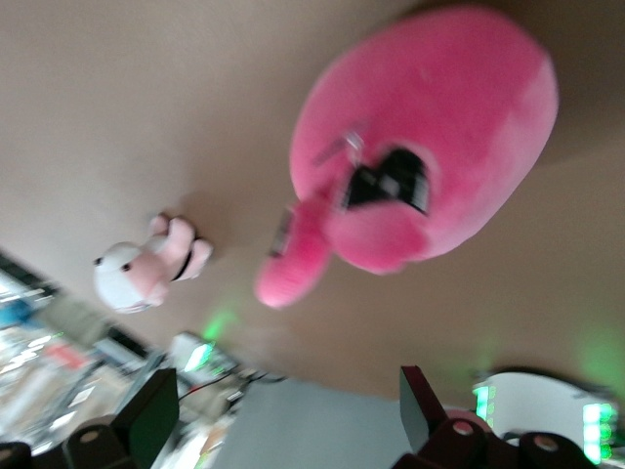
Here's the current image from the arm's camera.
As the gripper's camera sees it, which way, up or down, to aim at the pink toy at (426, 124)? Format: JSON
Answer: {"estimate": "up"}
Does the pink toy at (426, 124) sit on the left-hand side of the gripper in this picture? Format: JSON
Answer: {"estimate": false}
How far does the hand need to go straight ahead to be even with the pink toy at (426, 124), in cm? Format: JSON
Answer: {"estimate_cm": 4.2}
